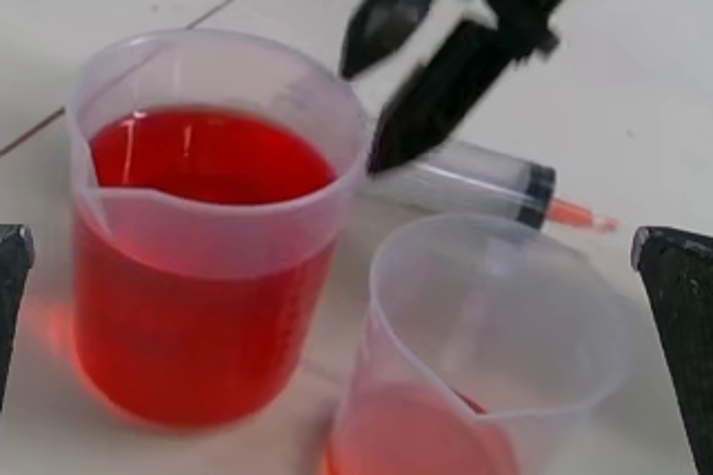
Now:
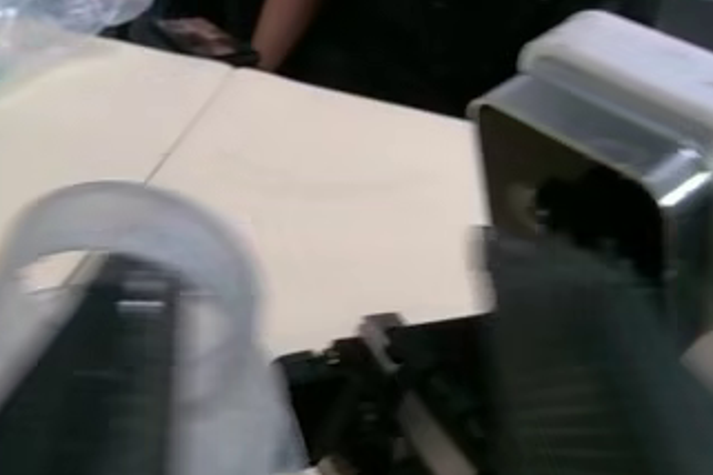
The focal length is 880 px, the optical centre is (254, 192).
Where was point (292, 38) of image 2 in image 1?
out of view
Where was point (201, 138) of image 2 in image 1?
out of view
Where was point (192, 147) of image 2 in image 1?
out of view
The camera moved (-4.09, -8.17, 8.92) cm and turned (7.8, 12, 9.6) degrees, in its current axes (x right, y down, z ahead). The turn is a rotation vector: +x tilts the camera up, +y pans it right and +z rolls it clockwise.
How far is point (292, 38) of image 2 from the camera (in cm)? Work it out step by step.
Match in image 1: out of view, so can't triangulate
Depth by eye: about 120.7 cm
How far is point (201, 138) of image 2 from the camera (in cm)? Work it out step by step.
Match in image 1: out of view, so can't triangulate
Depth by eye: about 59.2 cm
